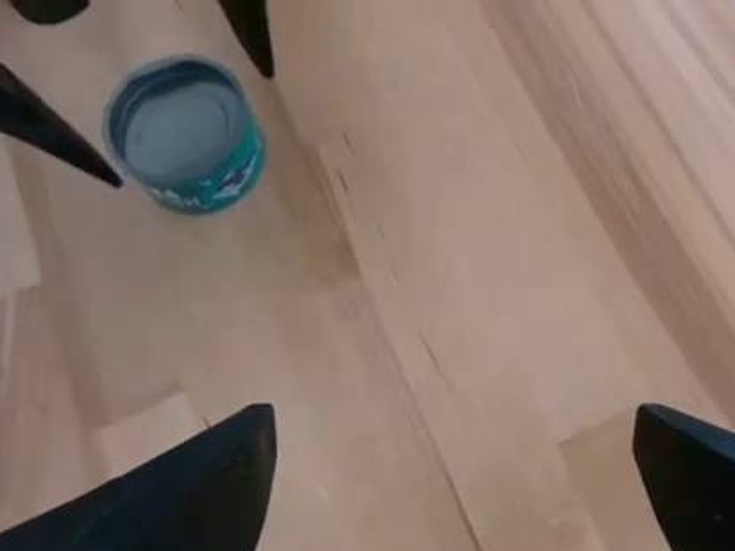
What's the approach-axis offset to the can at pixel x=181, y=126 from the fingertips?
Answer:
about 18 cm
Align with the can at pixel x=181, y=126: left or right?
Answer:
left
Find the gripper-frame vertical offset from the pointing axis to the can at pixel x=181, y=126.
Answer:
up: 5 cm
